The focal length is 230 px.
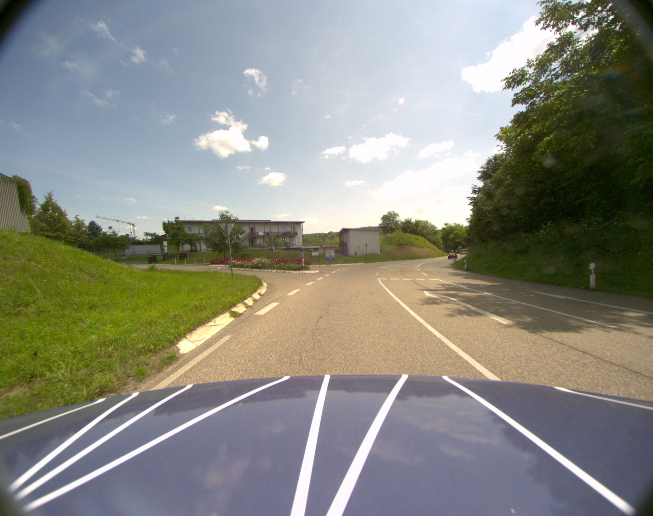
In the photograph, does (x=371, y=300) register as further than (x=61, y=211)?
No

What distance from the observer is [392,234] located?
7285cm

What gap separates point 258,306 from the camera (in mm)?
7607

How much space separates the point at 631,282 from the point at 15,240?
72.2 feet

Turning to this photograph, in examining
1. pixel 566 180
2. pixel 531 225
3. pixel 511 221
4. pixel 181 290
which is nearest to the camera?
pixel 181 290

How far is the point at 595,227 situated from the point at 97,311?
21319 millimetres

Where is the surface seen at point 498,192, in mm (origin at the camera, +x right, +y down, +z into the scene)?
(14698, -5866, 19785)

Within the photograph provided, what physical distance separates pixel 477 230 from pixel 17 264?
3237 centimetres

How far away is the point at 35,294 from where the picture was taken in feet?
16.2

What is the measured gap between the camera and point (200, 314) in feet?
18.3

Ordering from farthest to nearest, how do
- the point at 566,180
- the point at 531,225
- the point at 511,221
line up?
the point at 511,221 → the point at 531,225 → the point at 566,180

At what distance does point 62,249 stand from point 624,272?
2277cm

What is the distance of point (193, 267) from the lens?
94.6 feet

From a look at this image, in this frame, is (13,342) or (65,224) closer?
(13,342)

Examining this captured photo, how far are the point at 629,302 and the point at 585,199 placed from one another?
7.18 m

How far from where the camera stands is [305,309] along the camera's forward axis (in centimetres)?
715

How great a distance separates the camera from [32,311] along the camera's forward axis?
183 inches

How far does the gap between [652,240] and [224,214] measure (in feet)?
123

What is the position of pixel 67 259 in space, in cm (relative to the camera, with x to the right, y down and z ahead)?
(-886, -2, 780)

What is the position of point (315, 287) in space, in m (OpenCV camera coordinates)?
(-0.65, 1.41, 11.85)

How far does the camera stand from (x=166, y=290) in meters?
9.01

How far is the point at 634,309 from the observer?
6.31 metres
